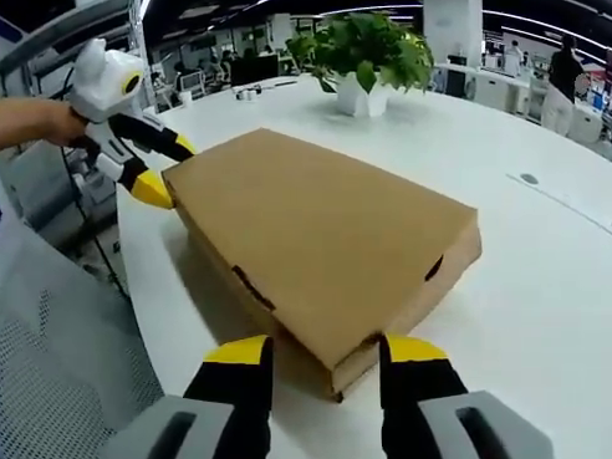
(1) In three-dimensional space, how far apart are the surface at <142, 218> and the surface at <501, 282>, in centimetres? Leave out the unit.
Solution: 51.2
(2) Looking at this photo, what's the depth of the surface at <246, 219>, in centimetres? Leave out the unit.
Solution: 17.6
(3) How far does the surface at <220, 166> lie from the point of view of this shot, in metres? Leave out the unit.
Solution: 0.253
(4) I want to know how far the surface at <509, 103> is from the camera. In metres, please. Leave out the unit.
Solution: 2.051
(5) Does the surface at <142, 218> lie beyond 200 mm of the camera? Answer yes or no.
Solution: Yes
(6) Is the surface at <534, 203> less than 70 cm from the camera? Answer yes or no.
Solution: Yes
